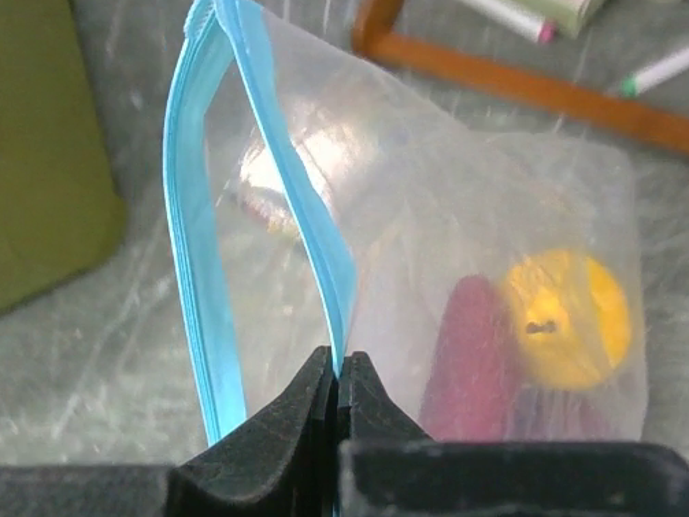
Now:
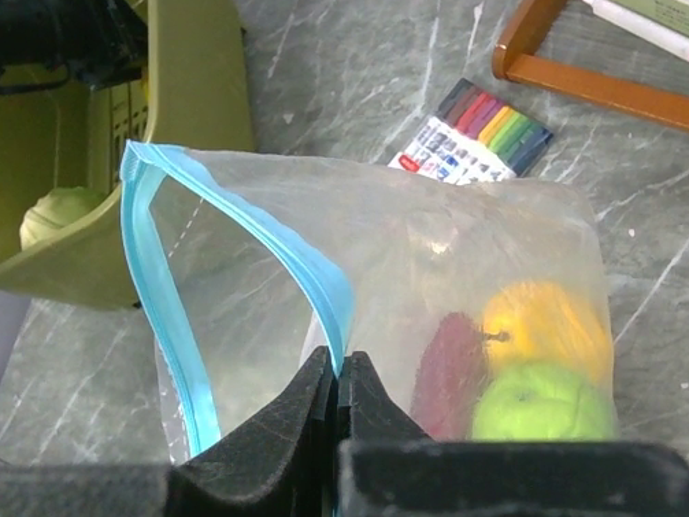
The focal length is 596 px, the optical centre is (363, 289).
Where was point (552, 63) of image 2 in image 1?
[409, 39]
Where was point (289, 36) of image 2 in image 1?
[126, 6]
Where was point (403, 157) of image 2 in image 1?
hidden
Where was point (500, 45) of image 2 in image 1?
[358, 20]
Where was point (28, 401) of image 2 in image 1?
out of view
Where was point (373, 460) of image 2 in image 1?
on the gripper
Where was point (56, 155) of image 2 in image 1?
out of view
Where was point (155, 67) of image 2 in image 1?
out of view
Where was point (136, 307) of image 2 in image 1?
out of view
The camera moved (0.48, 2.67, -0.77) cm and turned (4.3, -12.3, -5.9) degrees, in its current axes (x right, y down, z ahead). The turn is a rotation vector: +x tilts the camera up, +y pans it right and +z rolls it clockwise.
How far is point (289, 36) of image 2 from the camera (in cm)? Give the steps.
Same point in image 1: (126, 6)
Lens distortion: small
Corrected for the turn = (126, 6) rotated by (-4.3, 12.3, 5.9) degrees = (294, 58)
Disparity in y = 58 − 36 = 22 px
Pixels from centre = 58 − 289 = -231 px
Depth = (focal length × move down − pixels from centre × move ahead) ÷ disparity = (596 × 2.67 − (-231) × (-0.77)) ÷ 22 = (1591.32 − 177.87) ÷ 22 = 1413.45 ÷ 22 = 64.2 cm
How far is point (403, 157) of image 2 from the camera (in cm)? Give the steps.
Same point in image 1: hidden, so can't triangulate
Depth by eye ≈ 50.1 cm
